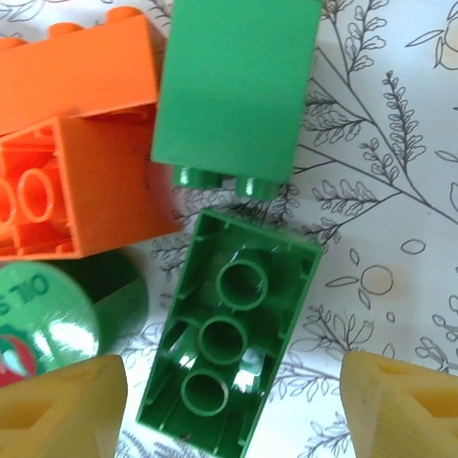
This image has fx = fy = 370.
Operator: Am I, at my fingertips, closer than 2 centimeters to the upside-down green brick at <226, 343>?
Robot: yes
